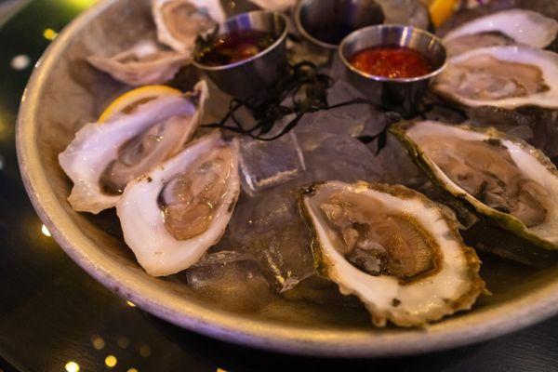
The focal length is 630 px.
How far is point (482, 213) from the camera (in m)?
0.279
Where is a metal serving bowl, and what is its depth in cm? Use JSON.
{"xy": [389, 86], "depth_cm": 34.4}
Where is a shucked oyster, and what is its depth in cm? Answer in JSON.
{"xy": [391, 252], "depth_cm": 27.9}
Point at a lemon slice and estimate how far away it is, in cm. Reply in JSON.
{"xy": [136, 99], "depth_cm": 35.5}
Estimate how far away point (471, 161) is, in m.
0.310
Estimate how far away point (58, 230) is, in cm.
28.4
